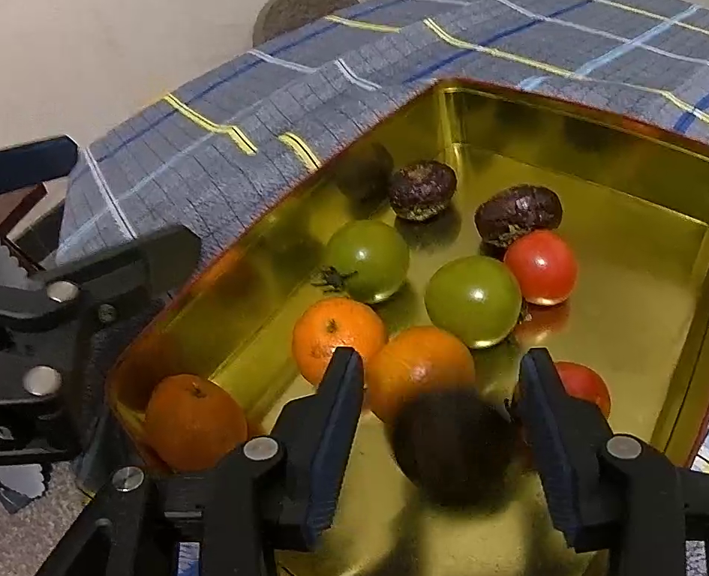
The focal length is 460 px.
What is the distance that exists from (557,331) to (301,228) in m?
0.122

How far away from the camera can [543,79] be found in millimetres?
282

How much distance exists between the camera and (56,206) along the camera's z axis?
56.26 inches

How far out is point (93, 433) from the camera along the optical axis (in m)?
0.184

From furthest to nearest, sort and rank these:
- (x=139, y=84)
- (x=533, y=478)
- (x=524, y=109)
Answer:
(x=139, y=84) > (x=524, y=109) > (x=533, y=478)

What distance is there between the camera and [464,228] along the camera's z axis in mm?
226

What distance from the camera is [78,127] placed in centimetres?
132.6

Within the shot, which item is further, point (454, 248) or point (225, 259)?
point (454, 248)

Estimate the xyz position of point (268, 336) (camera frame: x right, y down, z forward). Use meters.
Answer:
(-0.040, 0.023, 0.212)

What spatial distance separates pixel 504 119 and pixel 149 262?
19.7 centimetres

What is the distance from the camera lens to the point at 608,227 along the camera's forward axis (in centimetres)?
20.1

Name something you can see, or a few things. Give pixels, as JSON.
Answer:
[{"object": "blurred dark round fruit", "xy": [454, 445]}]

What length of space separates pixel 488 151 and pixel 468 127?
19 millimetres

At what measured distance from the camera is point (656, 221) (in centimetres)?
19.5

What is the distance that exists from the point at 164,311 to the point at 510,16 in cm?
43.8

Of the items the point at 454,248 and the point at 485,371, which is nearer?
the point at 485,371

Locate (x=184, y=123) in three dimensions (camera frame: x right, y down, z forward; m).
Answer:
(-0.166, -0.149, 0.396)

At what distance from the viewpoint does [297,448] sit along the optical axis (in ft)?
0.278
